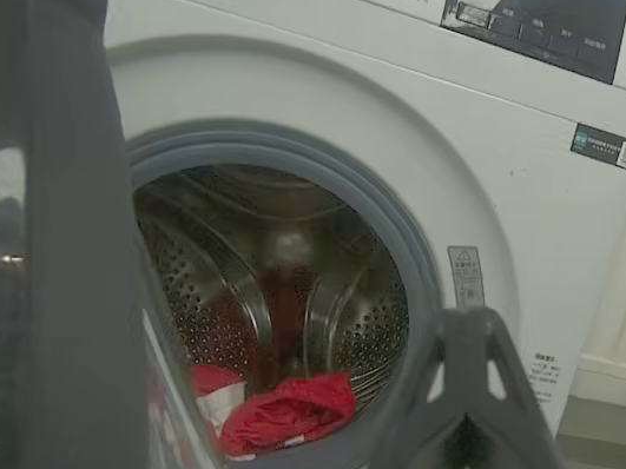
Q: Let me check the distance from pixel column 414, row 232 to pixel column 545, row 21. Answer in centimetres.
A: 19.9 centimetres.
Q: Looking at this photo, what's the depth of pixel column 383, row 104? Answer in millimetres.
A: 466 millimetres.
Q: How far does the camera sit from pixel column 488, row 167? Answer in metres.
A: 0.448 metres.
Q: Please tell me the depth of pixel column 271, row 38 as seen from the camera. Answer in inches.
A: 17.9 inches.
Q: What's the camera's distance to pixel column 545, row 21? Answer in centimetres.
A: 42.8 centimetres.
